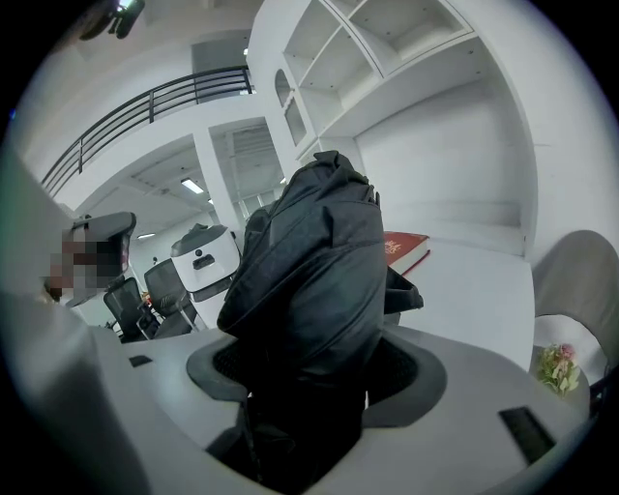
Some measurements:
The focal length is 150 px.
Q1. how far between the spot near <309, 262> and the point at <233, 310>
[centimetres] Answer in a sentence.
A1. Measured point to point, the spot near <309, 262> and the point at <233, 310> are 5.4 cm apart.

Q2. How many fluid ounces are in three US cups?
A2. Three US cups hold 24 US fluid ounces.

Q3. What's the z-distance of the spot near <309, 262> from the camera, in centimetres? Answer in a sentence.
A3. In this image, the depth of the spot near <309, 262> is roughly 7.2 cm.

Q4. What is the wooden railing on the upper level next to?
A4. The railing is black and looks like metal, not wood; it's next to an upper-level opening.

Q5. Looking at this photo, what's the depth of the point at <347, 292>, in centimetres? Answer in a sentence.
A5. The image puts the point at <347, 292> at a depth of 7.0 cm.

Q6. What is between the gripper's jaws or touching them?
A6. A bundle of black fabric.

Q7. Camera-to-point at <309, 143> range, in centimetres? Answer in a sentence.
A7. The camera is separated from the point at <309, 143> by 66.0 cm.

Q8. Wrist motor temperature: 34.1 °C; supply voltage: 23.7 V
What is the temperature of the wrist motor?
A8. The wrist motor is at 34.1 °C.

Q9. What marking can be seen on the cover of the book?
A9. The book's cover has a gold-coloured design on it.

